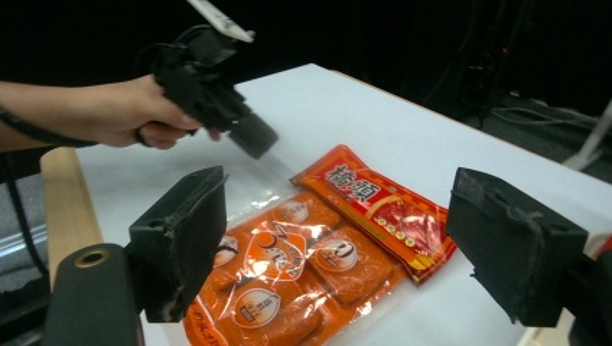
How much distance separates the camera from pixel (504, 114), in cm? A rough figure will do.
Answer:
180
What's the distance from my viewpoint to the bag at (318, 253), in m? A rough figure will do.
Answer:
0.27
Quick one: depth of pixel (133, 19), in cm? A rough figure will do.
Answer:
99
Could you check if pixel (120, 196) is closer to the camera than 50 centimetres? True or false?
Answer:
True
